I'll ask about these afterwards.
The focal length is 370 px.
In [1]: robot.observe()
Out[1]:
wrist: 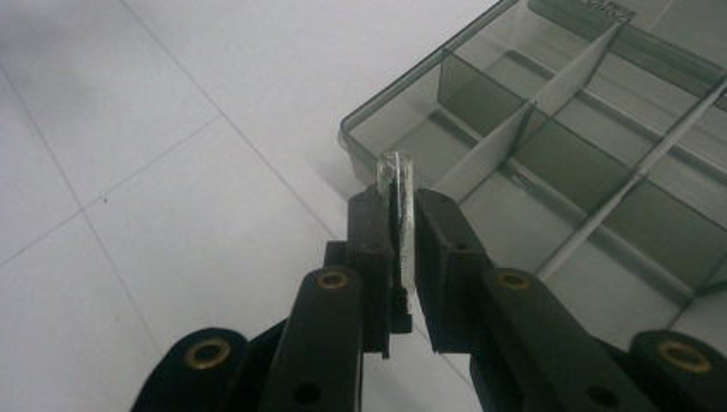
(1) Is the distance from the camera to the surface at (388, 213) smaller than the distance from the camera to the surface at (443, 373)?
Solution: yes
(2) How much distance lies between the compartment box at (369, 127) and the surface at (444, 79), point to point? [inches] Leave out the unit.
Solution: 1.9
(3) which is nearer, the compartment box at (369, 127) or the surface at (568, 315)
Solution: surface at (568, 315)
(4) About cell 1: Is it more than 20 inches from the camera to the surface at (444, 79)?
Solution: no
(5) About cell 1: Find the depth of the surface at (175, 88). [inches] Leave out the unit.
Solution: 9.2
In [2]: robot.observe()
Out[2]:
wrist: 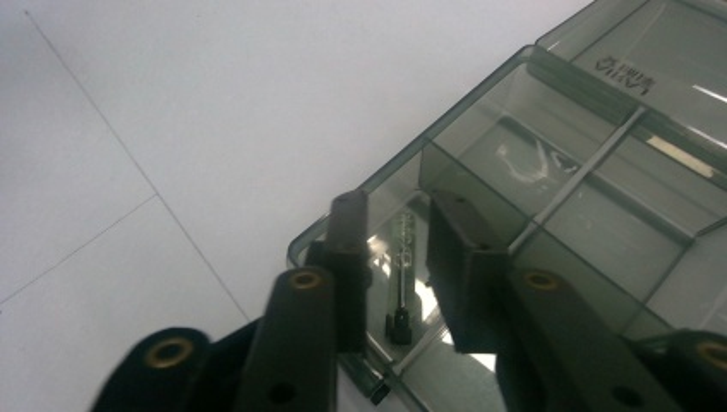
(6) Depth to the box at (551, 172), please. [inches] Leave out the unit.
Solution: 6.7
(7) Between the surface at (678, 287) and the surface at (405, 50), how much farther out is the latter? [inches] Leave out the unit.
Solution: 2.6
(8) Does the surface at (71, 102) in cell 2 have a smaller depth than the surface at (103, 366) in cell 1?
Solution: no
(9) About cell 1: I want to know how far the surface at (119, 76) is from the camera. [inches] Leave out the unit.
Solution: 9.6
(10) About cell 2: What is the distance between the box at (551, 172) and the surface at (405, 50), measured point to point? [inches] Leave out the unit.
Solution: 4.1
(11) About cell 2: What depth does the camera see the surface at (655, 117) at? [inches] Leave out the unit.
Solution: 5.3
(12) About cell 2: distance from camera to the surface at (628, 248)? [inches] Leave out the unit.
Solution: 6.0
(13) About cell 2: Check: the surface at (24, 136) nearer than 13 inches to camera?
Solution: yes
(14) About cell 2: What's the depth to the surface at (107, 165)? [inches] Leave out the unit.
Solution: 7.5
